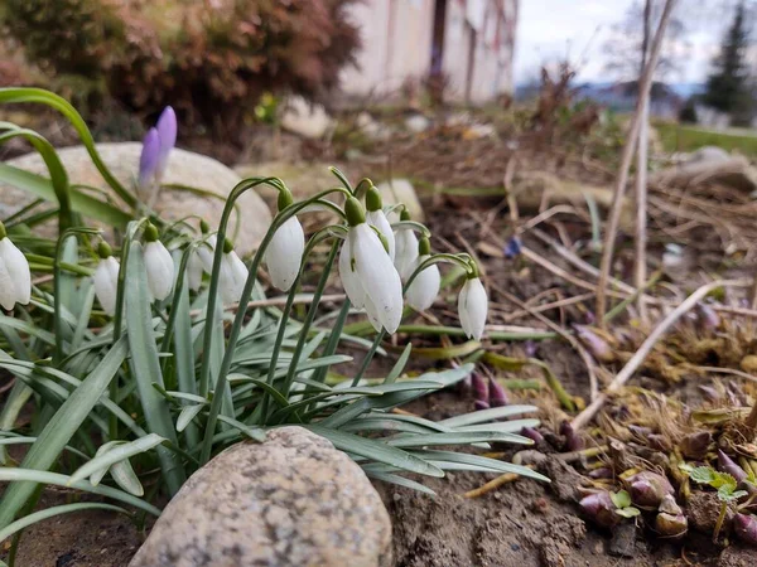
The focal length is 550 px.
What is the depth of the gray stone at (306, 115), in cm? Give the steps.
Opposite edges: (284, 106), (330, 127)
Physical span ≈ 8.8 cm
Span in the image = √((330 - 284)² + (127 - 106)²) = 51 px
Depth = focal length × physical span / span in the image = 550 × 8.8 / 51 = 94.9 cm
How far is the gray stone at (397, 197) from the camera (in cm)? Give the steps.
Opposite edges: (399, 178), (415, 221)
Physical span ≈ 4.2 cm
Span in the image = √((415 - 399)² + (221 - 178)²) = 46 px
Depth = focal length × physical span / span in the image = 550 × 4.2 / 46 = 50.2 cm
